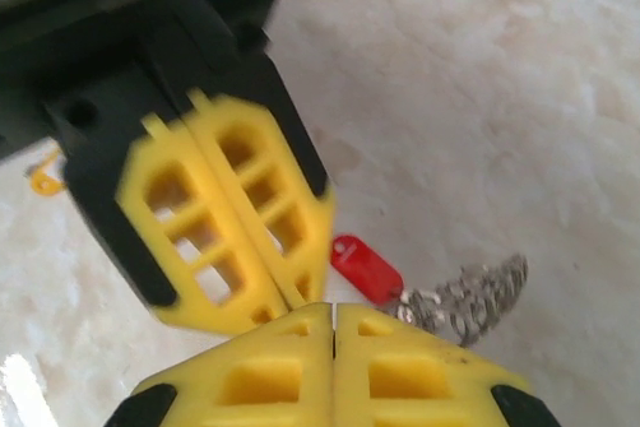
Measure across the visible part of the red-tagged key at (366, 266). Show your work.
Actual size ≈ 2.0 cm
Edge pixels: (352, 282), (377, 255)
Apparent size = √((377 − 352)² + (282 − 255)²) = 37 px
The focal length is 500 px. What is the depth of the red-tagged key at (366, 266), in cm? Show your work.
Distance from the camera = focal length × actual size ÷ apparent size = 500 × 2.0 ÷ 37 = 27.0 cm
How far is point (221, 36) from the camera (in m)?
0.114
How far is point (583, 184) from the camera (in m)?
0.310
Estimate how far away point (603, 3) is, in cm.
40.1
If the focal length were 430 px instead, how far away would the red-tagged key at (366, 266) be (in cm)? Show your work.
Distance from the camera = focal length × actual size ÷ apparent size = 430 × 2.0 ÷ 37 = 23.2 cm
